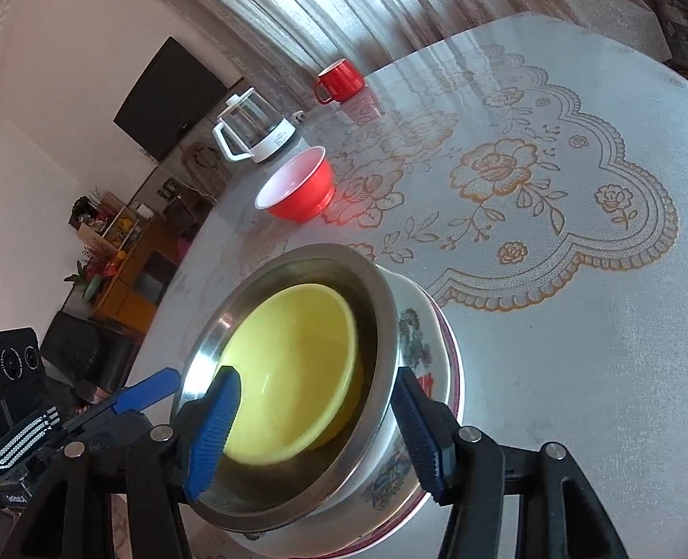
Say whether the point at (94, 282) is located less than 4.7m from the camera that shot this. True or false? True
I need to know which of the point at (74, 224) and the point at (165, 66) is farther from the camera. point at (74, 224)
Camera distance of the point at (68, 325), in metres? 2.0
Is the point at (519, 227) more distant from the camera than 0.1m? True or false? True
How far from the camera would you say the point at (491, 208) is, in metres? 0.2
